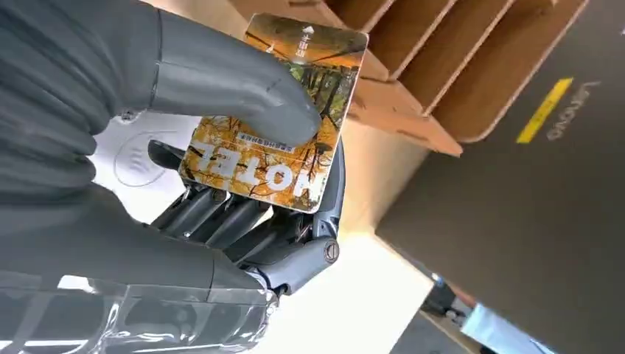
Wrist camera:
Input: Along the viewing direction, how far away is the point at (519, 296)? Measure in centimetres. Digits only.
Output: 21.6
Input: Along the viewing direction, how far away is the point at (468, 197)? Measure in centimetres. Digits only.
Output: 30.3
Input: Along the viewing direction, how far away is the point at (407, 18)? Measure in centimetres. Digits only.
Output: 17.4
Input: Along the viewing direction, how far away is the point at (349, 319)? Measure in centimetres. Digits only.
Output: 43.0
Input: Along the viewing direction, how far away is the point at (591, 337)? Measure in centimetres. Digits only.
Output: 17.6
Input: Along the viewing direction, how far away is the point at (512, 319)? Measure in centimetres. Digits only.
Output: 21.1
